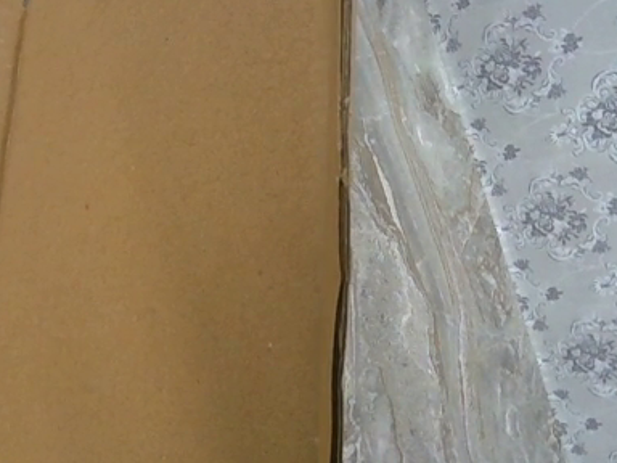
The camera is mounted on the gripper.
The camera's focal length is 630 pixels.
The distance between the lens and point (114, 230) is 8 inches.
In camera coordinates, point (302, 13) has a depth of 6 inches.
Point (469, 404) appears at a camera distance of 16 inches.
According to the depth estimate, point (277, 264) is 6 inches from the camera.
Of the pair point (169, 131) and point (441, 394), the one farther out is point (441, 394).
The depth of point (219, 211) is 6 inches.
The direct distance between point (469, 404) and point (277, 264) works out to 12 inches.
